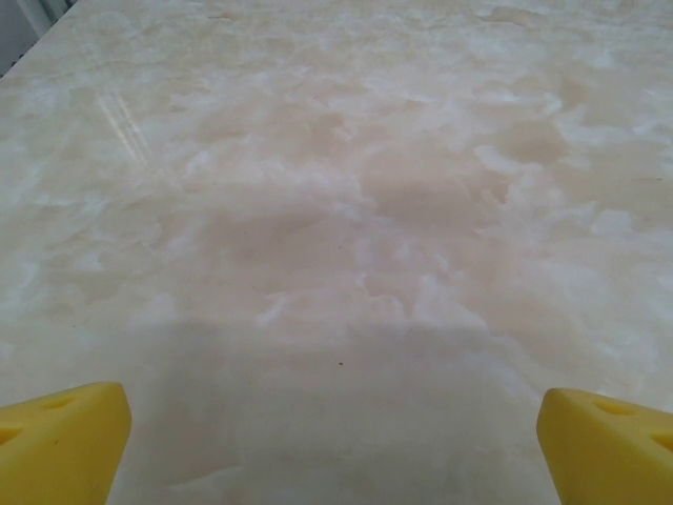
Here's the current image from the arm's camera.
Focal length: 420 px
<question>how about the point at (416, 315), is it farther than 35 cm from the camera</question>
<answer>Nope</answer>
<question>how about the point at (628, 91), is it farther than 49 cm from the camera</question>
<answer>Nope</answer>
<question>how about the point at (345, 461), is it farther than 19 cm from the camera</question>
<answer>Nope</answer>
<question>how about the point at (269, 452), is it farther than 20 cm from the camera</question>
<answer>Nope</answer>
